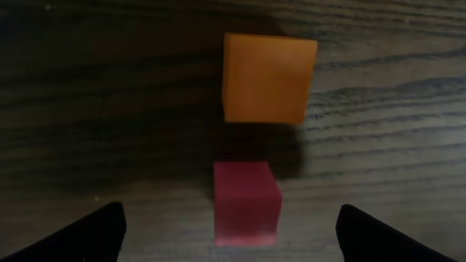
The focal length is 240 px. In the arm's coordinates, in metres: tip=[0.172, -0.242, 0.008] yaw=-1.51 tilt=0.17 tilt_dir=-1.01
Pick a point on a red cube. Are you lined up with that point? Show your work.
Red cube: at (247, 201)
Spot straight below the gripper: (228, 218)
Error right in the picture ≈ 0.007 m
Error up in the picture ≈ 0.012 m
Picture right, in the arm's axes = (cos(yaw), sin(yaw)) = (cos(-1.51), sin(-1.51)) = (0.061, -0.998)
Picture up, in the arm's axes = (-sin(yaw), cos(yaw)) = (0.998, 0.061)
Move = error right · picture right + error up · picture up = 0.007 · (0.061, -0.998) + 0.012 · (0.998, 0.061) = (0.012, -0.006) m
Goal = tip + move = (0.172, -0.242) + (0.012, -0.006) = (0.184, -0.248) m
Length of the move = √(0.012² + (-0.006)²) = 0.013 m
Lined up (within 0.02 m)? 0.013 < 0.02, so yes
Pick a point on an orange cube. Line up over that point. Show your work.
Orange cube: at (269, 78)
Spot straight below the gripper: (228, 218)
Error right in the picture ≈ 0.013 m
Error up in the picture ≈ 0.057 m
Picture right, in the arm's axes = (cos(yaw), sin(yaw)) = (cos(-1.51), sin(-1.51)) = (0.061, -0.998)
Picture up, in the arm's axes = (-sin(yaw), cos(yaw)) = (0.998, 0.061)
Move = error right · picture right + error up · picture up = 0.013 · (0.061, -0.998) + 0.057 · (0.998, 0.061) = (0.058, -0.009) m
Goal = tip + move = (0.172, -0.242) + (0.058, -0.009) = (0.230, -0.251) m
Length of the move = √(0.058² + (-0.009)²) = 0.059 m
Lined up before moving (within 0.02 m)? 0.059 ≥ 0.02, so no
